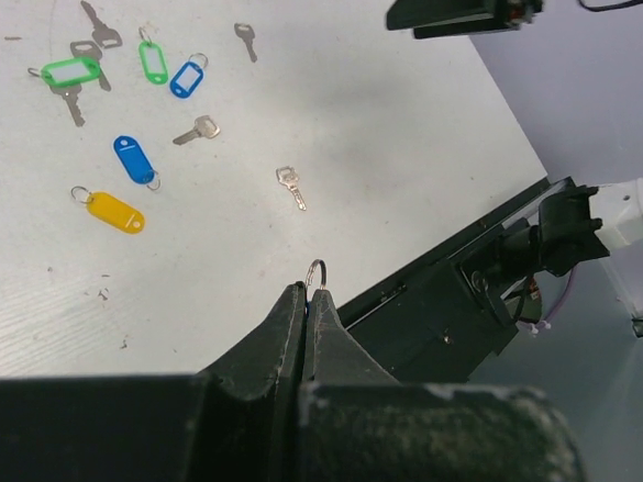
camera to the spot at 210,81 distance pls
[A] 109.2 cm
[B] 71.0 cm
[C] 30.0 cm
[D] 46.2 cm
D
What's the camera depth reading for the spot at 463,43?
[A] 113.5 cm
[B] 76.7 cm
B
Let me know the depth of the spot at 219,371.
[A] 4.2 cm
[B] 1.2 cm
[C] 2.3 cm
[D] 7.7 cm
D
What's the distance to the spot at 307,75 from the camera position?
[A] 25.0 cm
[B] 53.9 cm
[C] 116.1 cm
B
